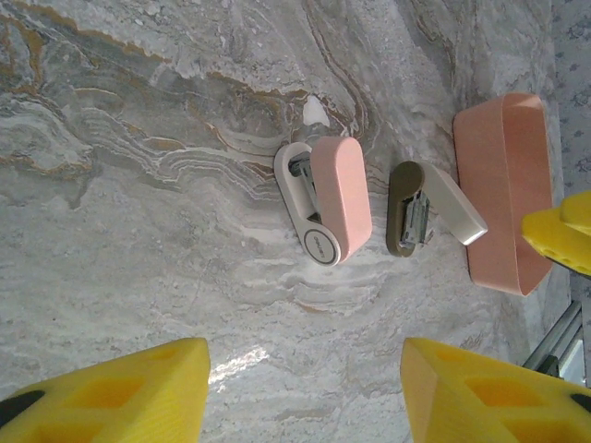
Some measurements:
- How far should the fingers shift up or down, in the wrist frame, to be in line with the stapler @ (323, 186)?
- You need 1.3 centimeters up.
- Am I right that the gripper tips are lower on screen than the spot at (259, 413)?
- No.
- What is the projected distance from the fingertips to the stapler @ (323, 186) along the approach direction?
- 9.3 centimeters.
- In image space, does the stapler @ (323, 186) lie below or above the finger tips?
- The stapler @ (323, 186) appears above the finger tips in the shot.
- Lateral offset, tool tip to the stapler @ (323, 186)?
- From here, 0.9 centimeters right.
